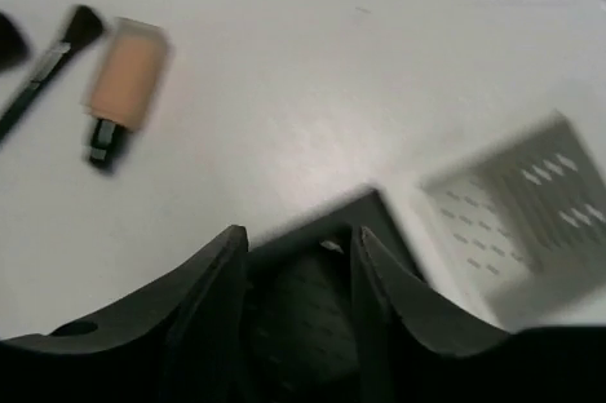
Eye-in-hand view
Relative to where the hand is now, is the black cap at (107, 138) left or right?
Left

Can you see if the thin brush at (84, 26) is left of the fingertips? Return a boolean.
True

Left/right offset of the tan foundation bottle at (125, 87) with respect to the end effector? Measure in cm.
Left: 11.8 cm

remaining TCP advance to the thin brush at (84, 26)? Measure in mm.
226 mm

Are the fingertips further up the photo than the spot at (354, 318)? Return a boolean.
True

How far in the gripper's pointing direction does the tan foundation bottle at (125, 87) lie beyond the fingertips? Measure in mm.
167 mm

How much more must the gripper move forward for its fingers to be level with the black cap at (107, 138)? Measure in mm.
145 mm

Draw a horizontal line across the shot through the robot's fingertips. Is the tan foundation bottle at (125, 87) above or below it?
Above

